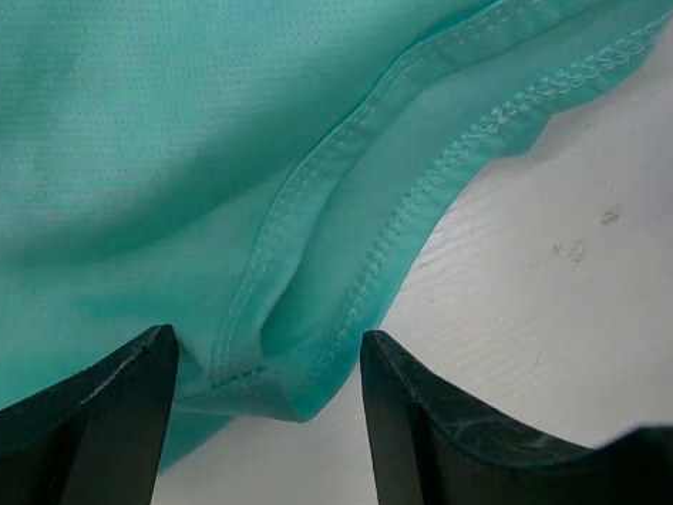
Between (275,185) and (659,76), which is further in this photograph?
(659,76)

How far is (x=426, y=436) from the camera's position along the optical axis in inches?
3.18

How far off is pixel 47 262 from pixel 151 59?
0.204 ft

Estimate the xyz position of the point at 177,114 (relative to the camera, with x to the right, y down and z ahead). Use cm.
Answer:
(-3.7, -3.2, 12.8)

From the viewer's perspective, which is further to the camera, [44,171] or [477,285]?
[477,285]

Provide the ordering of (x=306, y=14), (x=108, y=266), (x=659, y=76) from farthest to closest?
(x=659, y=76), (x=108, y=266), (x=306, y=14)

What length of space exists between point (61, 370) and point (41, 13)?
98mm

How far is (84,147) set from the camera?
12.8cm

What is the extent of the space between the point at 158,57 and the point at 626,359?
0.614 feet

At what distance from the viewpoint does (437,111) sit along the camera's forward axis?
0.16 m

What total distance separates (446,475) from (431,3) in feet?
0.35

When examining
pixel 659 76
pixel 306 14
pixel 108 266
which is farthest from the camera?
pixel 659 76

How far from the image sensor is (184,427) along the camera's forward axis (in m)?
0.18

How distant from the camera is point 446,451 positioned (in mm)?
71

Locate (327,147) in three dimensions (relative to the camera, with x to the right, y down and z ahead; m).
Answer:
(-0.003, -0.028, 0.150)

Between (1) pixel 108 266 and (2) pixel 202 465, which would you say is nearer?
(1) pixel 108 266

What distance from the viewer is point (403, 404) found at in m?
0.10

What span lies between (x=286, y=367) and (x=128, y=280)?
0.05 metres

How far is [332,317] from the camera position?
6.88 inches

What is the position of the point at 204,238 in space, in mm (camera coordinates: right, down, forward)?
(-37, -4, 153)

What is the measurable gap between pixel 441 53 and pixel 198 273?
8.7cm

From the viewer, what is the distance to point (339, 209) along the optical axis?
166 millimetres

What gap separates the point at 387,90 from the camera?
148 millimetres
